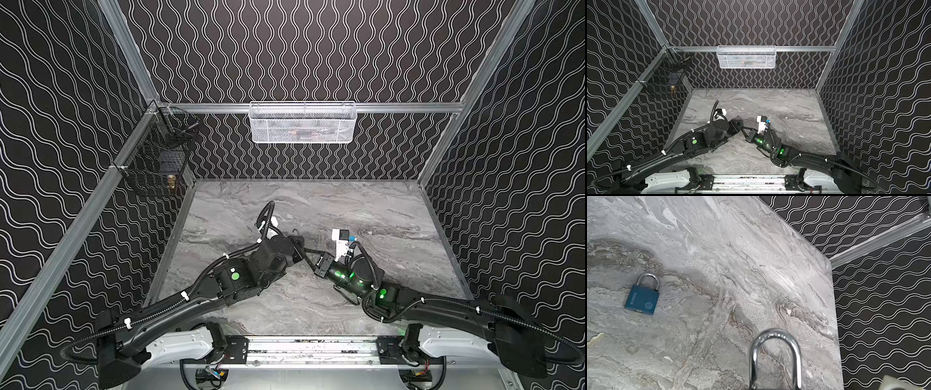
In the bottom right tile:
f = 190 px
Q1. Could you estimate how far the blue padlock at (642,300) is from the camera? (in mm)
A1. The z-distance from the camera to the blue padlock at (642,300) is 279 mm.

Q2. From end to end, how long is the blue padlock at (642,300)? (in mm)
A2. In the real world, the longest dimension of the blue padlock at (642,300) is about 66 mm.

